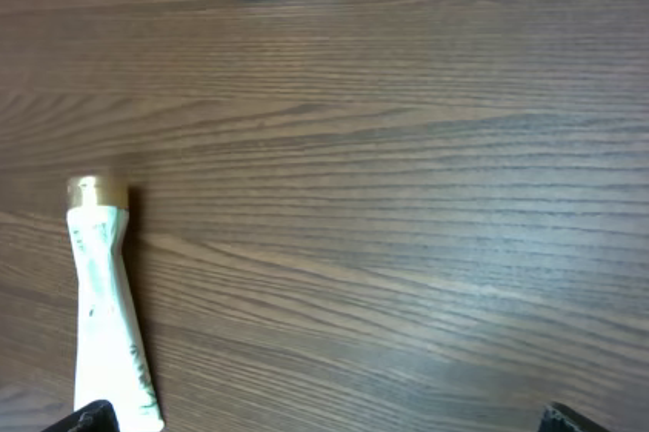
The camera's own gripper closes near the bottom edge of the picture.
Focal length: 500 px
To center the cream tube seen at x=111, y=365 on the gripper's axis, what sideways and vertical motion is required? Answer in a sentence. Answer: The gripper should go 17.0 cm to the left and 17.6 cm down.
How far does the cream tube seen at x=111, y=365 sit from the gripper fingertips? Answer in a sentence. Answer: The straight-line distance between the gripper tips and the cream tube seen at x=111, y=365 is 34.6 cm.
